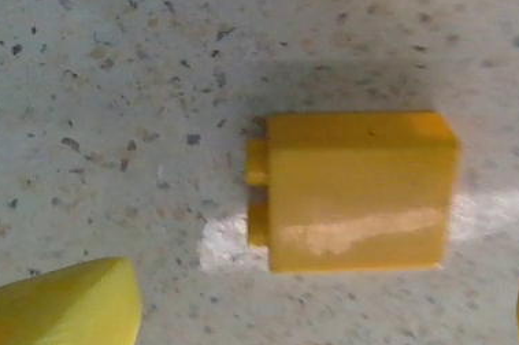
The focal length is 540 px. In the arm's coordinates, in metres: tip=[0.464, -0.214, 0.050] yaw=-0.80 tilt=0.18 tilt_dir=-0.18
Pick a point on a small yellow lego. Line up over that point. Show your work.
Small yellow lego: at (358, 185)
Spot straight below the gripper: (315, 231)
Error right in the picture ≈ 0.008 m
Error up in the picture ≈ 0.011 m
Picture right, in the arm's axes = (cos(yaw), sin(yaw)) = (cos(-0.80), sin(-0.80)) = (0.697, -0.717)
Picture up, in the arm's axes = (-sin(yaw), cos(yaw)) = (0.717, 0.697)
Move = error right * picture right + error up * picture up = 0.008 * (0.697, -0.717) + 0.011 * (0.717, 0.697) = (0.013, 0.002) m
New position = tip + move = (0.464, -0.214) + (0.013, 0.002) = (0.477, -0.212) m
Length of the move = sqrt(0.013^2 + 0.002^2) = 0.013 m
Lined up to begin with (within 0.02 m)? 0.013 < 0.02, so yes
